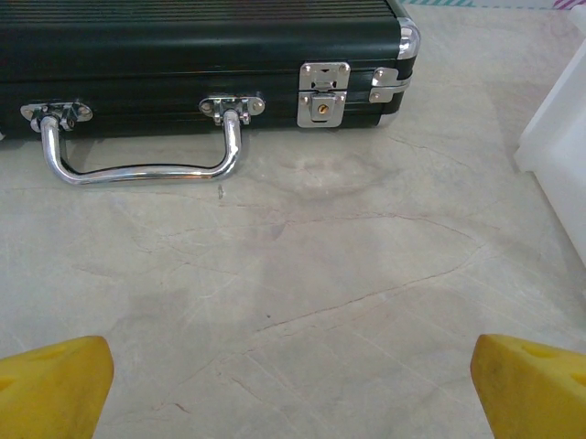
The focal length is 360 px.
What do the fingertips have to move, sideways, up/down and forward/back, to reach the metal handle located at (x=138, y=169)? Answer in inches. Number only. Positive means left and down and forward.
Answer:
+3.2, -0.5, +4.6
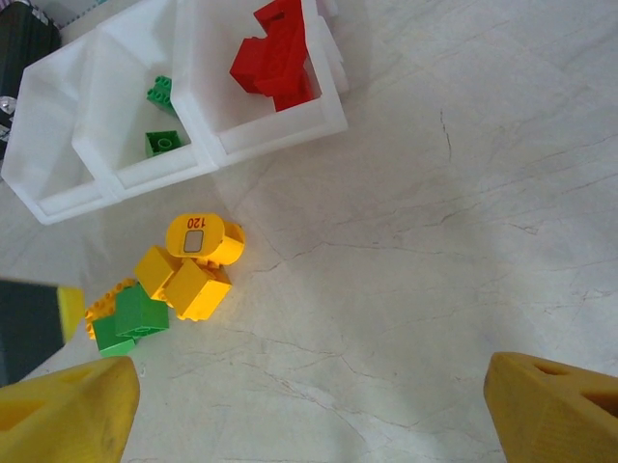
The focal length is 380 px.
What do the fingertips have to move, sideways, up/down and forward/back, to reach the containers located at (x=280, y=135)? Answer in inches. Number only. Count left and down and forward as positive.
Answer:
+0.9, -0.3, +9.4
